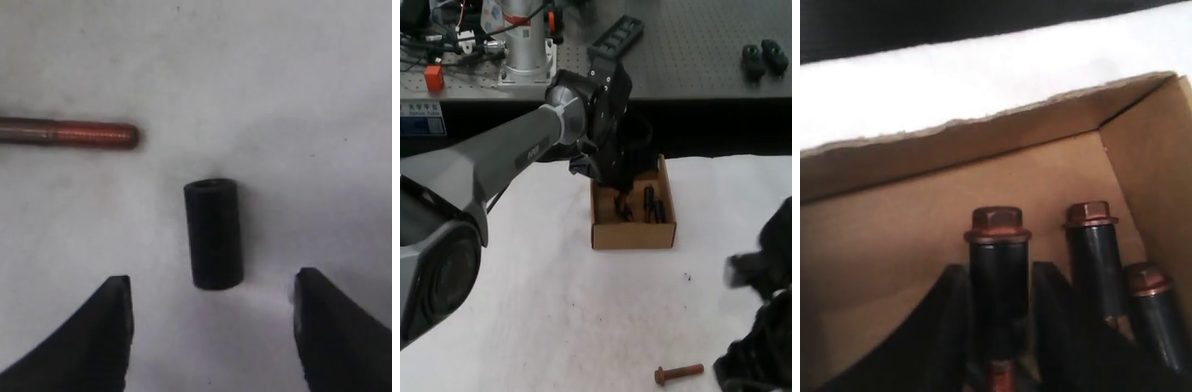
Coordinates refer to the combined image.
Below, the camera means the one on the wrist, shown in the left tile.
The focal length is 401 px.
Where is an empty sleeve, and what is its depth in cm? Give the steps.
Pixel: (214, 233)
Edges: (209, 179), (220, 290)
Size in the image = √((220 − 209)² + (290 − 179)²) = 112 px
Physical size ≈ 3.6 cm
Distance = focal length × physical size / size in the image = 401 × 3.6 / 112 = 12.9 cm
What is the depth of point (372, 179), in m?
0.13
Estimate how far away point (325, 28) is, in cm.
12.7
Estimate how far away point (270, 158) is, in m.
0.14
